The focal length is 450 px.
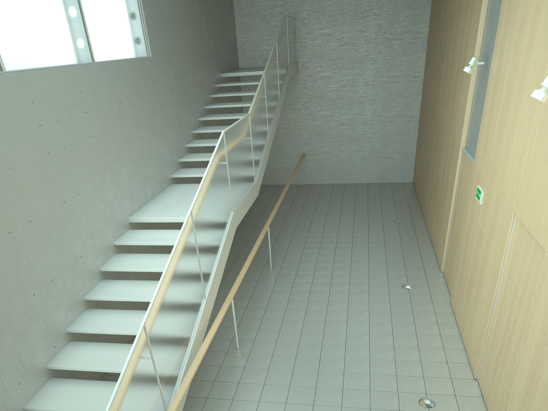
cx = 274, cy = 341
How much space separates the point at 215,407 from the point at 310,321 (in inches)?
87.3

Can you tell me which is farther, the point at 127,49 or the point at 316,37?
the point at 316,37

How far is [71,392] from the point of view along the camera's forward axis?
186 inches

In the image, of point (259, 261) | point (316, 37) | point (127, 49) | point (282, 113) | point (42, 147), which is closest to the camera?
point (42, 147)

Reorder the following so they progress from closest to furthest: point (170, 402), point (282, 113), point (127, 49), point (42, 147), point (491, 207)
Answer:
point (170, 402) < point (42, 147) < point (491, 207) < point (127, 49) < point (282, 113)

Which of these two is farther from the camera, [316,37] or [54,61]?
[316,37]

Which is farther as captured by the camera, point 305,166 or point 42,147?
point 305,166

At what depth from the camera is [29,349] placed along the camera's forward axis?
15.2ft

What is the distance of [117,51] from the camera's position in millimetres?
6092

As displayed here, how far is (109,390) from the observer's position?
15.4 feet

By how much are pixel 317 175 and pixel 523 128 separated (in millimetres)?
9395

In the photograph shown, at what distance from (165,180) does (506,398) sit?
6200 mm

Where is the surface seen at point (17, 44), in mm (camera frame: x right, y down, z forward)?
(-2446, -2842, 4343)

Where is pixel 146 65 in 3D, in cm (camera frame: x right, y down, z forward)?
(-192, -416, 684)

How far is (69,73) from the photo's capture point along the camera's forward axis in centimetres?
506

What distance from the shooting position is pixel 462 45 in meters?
7.00

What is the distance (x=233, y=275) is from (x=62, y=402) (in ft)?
14.4

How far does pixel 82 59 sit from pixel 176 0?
3624 millimetres

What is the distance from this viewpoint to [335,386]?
218 inches

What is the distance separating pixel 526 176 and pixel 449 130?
4257mm

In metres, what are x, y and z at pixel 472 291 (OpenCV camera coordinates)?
(2.52, -0.64, 5.77)

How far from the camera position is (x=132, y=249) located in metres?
6.67

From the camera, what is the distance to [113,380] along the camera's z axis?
233 inches
